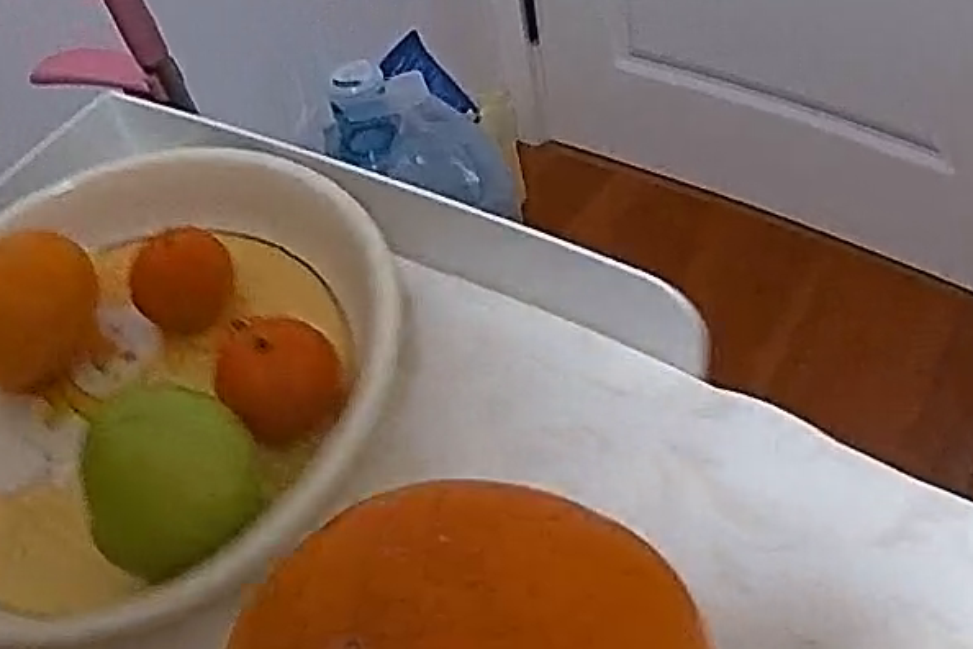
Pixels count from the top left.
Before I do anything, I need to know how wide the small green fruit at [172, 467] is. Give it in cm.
4.7 cm

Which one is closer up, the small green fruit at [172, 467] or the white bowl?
the small green fruit

